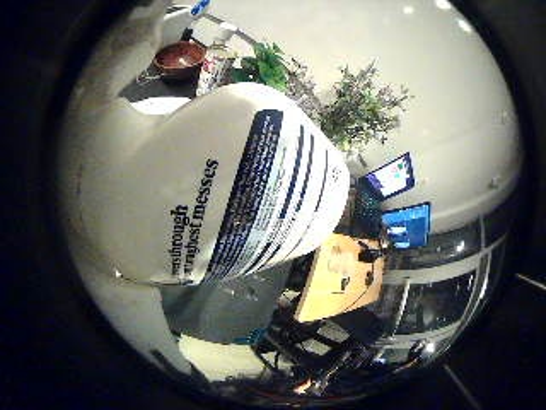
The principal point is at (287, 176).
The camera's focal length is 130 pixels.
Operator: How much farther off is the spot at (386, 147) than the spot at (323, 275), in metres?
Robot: 0.095
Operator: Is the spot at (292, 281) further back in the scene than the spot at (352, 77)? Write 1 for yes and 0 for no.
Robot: 1
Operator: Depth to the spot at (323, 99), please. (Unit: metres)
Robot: 0.449
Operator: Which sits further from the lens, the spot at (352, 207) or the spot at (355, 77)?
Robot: spot at (352, 207)
